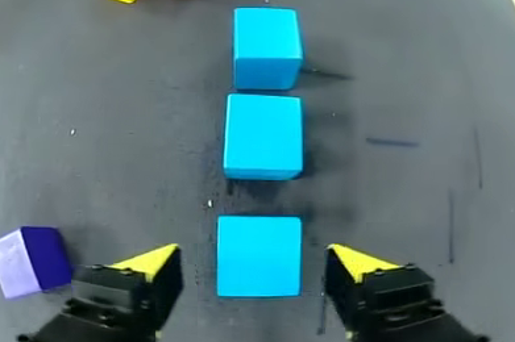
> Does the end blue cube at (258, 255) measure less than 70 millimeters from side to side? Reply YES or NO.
YES
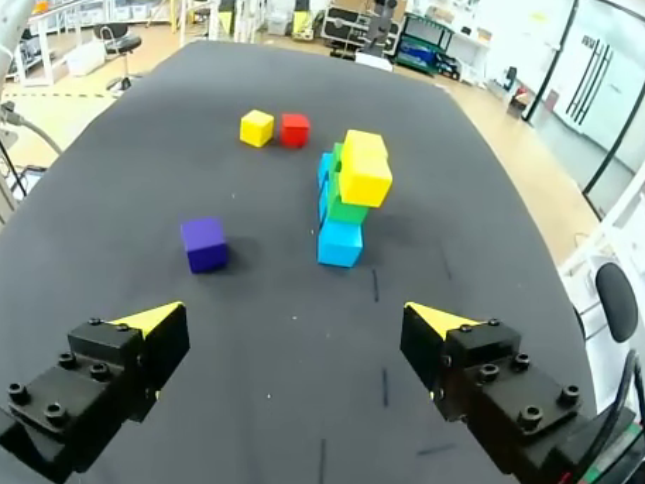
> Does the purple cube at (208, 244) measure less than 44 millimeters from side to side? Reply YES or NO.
YES
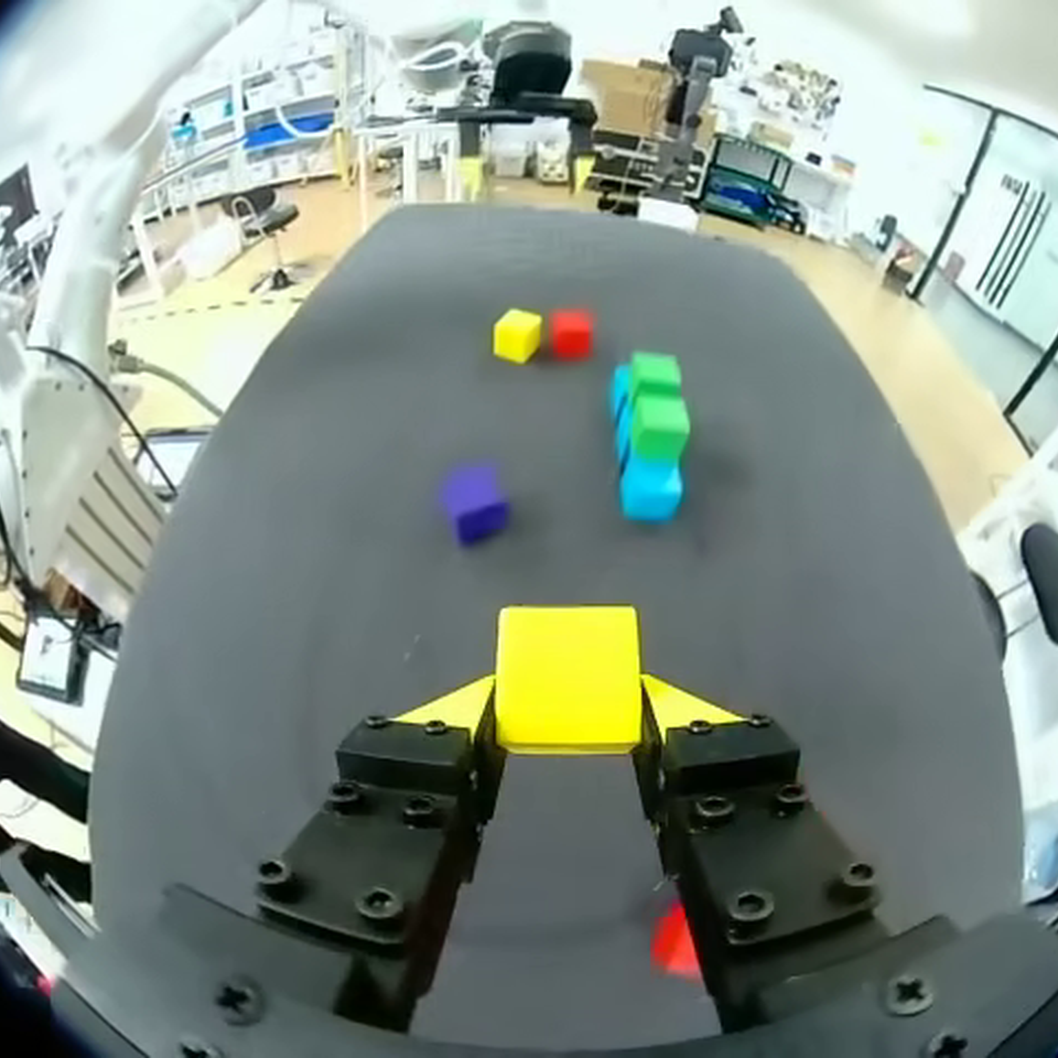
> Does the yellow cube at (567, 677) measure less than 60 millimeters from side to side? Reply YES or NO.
YES
